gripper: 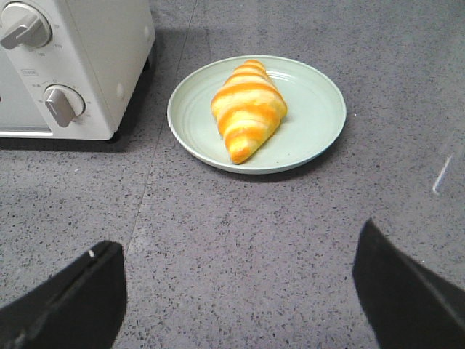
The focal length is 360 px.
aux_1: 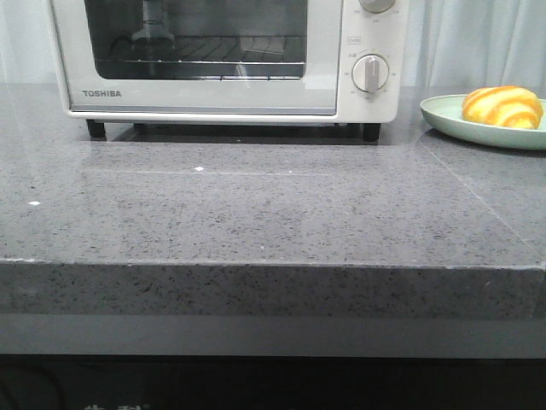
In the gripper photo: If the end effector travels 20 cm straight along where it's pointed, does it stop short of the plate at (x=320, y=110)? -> yes
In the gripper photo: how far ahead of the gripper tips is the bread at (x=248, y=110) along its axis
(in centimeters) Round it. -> around 27 cm
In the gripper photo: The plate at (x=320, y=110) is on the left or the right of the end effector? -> right
